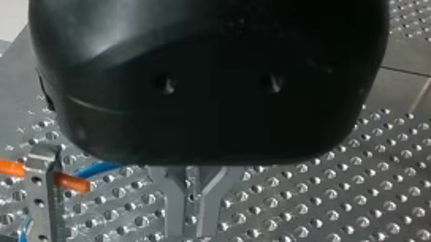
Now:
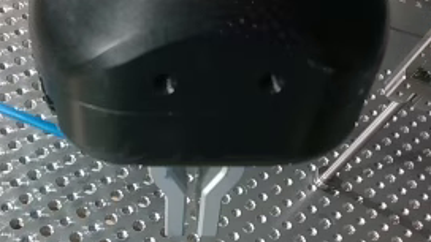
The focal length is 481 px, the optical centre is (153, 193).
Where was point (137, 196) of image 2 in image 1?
out of view
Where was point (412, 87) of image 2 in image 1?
out of view
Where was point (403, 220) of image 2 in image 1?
out of view
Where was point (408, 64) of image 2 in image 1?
out of view
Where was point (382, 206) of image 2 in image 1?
out of view
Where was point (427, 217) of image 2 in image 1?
out of view
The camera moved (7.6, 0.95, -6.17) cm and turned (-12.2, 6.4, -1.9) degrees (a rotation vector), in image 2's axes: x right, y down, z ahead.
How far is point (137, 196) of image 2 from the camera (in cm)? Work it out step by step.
Same point in image 1: out of view, so can't triangulate
Depth: about 34.9 cm
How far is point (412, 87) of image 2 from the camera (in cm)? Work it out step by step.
Same point in image 1: out of view, so can't triangulate
Depth: about 28.6 cm
